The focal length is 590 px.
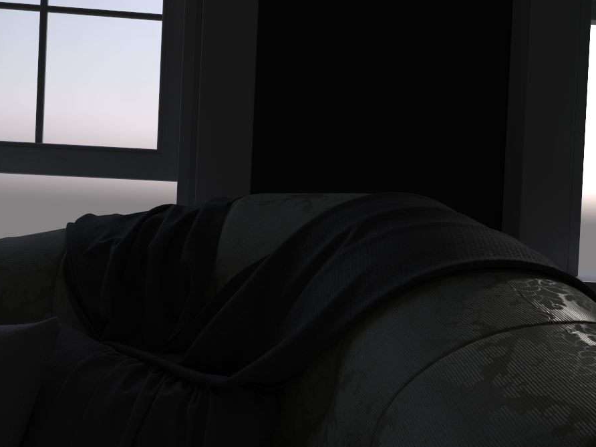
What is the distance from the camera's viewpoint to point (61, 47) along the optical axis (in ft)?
6.43

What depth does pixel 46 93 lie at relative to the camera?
1.95 meters

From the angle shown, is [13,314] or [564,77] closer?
[13,314]

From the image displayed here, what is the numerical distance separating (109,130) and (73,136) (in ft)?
0.40

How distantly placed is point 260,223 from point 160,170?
86 centimetres

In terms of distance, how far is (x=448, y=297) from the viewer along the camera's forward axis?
0.76 meters

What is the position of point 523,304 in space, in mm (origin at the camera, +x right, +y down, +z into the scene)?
(267, 96, 710)

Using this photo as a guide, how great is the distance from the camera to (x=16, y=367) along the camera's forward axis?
1.00m

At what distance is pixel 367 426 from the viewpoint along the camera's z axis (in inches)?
27.6

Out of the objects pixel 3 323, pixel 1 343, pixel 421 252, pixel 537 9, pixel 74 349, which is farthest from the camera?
pixel 537 9

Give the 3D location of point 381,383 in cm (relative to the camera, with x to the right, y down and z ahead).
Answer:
(10, 19, 71)

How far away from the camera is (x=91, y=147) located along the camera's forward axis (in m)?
1.95

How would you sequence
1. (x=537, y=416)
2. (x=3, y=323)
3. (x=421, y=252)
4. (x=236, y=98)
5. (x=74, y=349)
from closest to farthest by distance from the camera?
(x=537, y=416) → (x=421, y=252) → (x=74, y=349) → (x=3, y=323) → (x=236, y=98)

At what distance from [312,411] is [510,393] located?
0.44m

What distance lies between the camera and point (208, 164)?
6.30ft

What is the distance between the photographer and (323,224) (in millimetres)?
1088

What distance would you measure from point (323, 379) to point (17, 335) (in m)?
0.53

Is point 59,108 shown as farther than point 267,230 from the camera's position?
Yes

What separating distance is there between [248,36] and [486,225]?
1085mm

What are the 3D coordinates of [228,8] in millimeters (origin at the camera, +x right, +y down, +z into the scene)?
(-225, -699, 1919)

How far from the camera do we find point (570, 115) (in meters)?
2.08

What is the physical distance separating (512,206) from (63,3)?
169 centimetres

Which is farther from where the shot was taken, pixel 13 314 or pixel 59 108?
pixel 59 108
